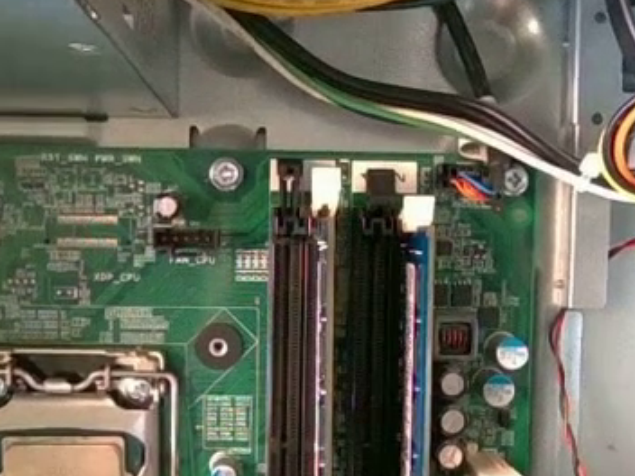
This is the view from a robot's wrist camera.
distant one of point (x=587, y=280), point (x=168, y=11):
Point (x=587, y=280)
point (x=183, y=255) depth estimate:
7 in
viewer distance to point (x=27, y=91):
6 in
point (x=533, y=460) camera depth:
7 in
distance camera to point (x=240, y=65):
7 in
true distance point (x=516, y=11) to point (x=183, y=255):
4 in
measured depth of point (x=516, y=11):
8 in
